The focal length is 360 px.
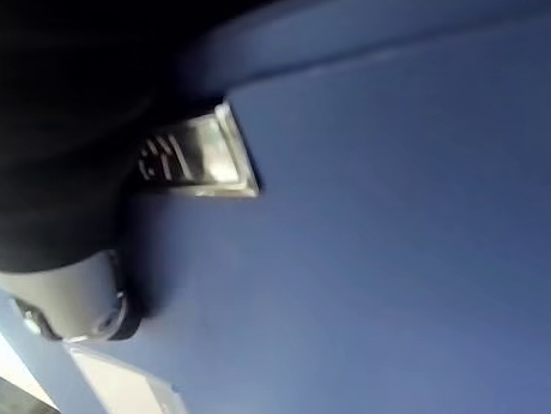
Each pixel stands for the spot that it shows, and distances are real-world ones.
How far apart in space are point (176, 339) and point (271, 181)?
0.061 m

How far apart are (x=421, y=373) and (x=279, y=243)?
36 mm

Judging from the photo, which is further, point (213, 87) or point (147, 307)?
point (147, 307)

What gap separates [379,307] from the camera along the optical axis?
6.3 centimetres

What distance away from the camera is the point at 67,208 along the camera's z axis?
6.3 cm

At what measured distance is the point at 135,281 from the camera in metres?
0.092

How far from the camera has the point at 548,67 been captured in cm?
4.0

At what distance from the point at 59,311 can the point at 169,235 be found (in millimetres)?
31

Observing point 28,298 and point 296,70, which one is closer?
point 296,70

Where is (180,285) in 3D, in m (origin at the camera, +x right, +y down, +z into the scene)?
(-0.023, 0.019, 0.085)

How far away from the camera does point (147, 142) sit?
0.222 ft

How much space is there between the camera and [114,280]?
0.084 metres

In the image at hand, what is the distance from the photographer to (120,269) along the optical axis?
88 millimetres

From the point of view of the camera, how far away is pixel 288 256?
0.215ft

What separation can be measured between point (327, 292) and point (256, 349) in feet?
0.092

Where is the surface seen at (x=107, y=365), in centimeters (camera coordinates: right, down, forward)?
(-6.3, 5.9, 12.9)

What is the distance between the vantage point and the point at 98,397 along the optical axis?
14.9 centimetres

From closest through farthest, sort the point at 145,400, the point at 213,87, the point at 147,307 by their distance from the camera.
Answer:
1. the point at 213,87
2. the point at 147,307
3. the point at 145,400

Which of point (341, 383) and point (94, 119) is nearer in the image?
point (94, 119)

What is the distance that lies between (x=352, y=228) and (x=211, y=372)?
0.066 m

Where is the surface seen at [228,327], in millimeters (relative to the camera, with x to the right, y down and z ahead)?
(-11, 28, 84)

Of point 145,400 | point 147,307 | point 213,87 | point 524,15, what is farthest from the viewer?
point 145,400
